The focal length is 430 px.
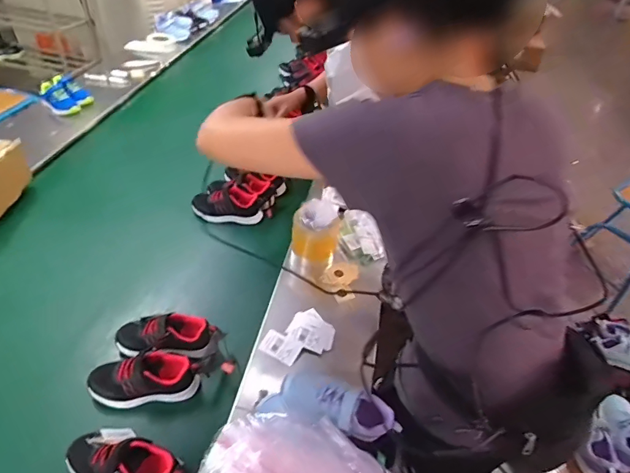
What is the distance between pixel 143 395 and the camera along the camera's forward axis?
2.446ft

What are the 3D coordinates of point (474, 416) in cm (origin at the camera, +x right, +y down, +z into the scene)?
(22.4, 25.3, 60.1)

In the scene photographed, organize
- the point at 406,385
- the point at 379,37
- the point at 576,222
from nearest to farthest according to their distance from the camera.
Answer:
the point at 379,37, the point at 406,385, the point at 576,222

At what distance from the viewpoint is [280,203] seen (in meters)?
1.204

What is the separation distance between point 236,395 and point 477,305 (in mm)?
456

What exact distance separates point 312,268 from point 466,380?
0.482m

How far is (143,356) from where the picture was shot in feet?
2.484

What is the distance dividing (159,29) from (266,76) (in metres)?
0.504

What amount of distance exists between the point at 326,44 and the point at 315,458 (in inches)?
23.25

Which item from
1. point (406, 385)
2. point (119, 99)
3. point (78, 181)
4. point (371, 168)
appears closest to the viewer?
point (371, 168)

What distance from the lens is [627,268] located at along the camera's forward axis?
2.010m

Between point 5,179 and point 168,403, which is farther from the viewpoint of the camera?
point 5,179

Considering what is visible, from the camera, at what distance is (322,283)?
1.002 metres

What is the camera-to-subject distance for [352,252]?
1.064 m

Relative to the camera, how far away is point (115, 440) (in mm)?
659

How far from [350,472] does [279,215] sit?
0.730 m

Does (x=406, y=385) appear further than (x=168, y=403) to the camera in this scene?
No

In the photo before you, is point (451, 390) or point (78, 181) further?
point (78, 181)

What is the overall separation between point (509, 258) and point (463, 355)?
6.04 inches

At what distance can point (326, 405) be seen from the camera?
63.2 centimetres

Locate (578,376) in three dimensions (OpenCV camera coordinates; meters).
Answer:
(0.381, 0.202, 0.619)

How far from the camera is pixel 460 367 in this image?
615mm

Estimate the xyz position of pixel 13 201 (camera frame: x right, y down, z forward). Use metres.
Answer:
(-0.737, -0.086, 1.045)
